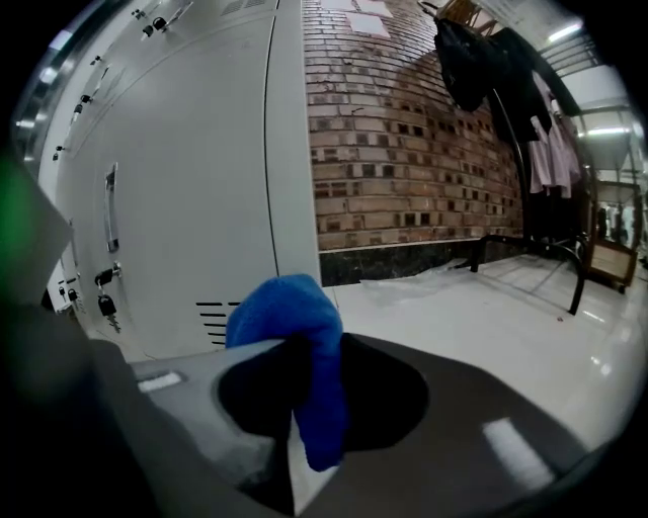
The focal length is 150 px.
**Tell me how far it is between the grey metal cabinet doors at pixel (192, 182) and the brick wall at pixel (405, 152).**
Approximately 65.4 centimeters.

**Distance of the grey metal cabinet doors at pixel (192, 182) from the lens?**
Close to 9.4 centimeters.

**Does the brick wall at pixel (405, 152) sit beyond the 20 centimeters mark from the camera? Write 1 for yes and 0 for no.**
1

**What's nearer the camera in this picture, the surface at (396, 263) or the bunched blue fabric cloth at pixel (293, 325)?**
It looks like the bunched blue fabric cloth at pixel (293, 325) is nearer.

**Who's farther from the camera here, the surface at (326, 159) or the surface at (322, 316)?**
It's the surface at (326, 159).

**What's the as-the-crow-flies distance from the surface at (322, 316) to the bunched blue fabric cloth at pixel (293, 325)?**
That's roughly 1.8 centimeters.

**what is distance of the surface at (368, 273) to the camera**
The surface at (368, 273) sits about 53.9 centimeters away.

